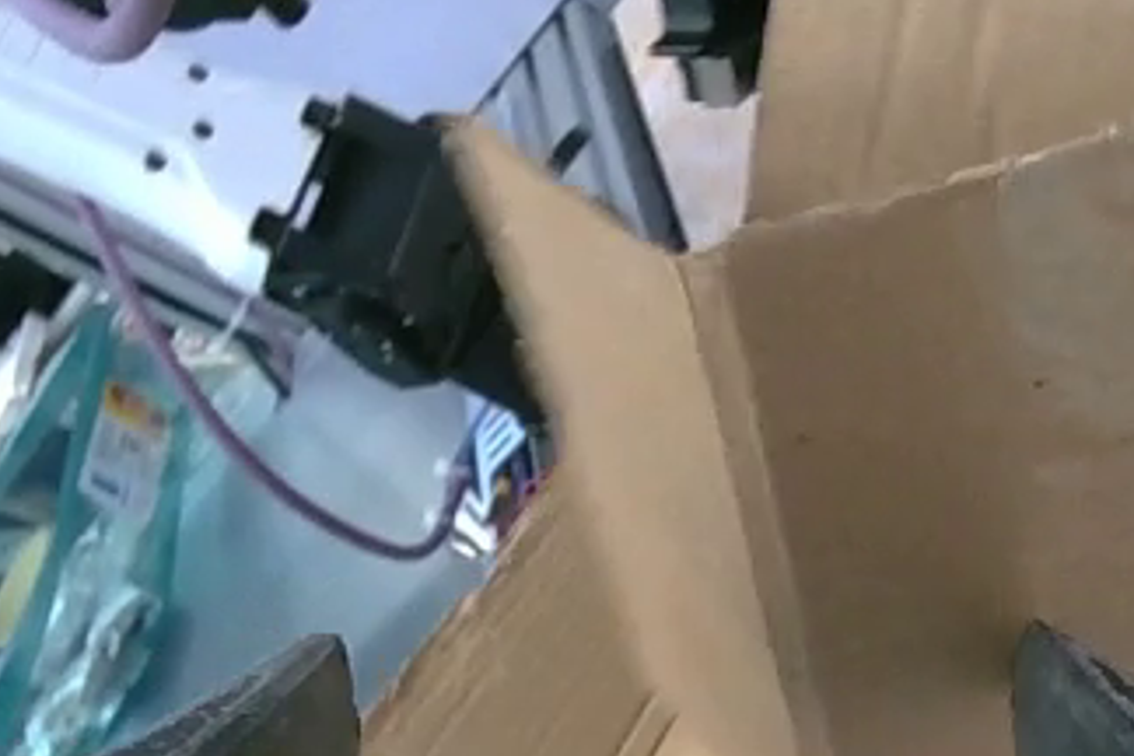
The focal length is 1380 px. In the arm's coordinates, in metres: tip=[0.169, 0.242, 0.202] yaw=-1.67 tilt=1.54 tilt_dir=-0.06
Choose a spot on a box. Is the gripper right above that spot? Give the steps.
Box: at (1037, 351)
Where the gripper would land: (763, 700)
Error right in the image ≈ 0.048 m
Error up in the image ≈ 0.016 m
Image right, in the arm's axes = (cos(yaw), sin(yaw)) = (cos(-1.67), sin(-1.67)) = (-0.099, -0.995)
Image up, in the arm's axes = (-sin(yaw), cos(yaw)) = (0.995, -0.099)
Move = error right · image right + error up · image up = 0.048 · (-0.099, -0.995) + 0.016 · (0.995, -0.099) = (0.011, -0.049) m
Goal = tip + move = (0.169, 0.242) + (0.011, -0.049) = (0.180, 0.193) m
Length of the move = √(0.011² + (-0.049)²) = 0.050 m
Lined up (within 0.02 m)? 0.050 ≥ 0.02, so no
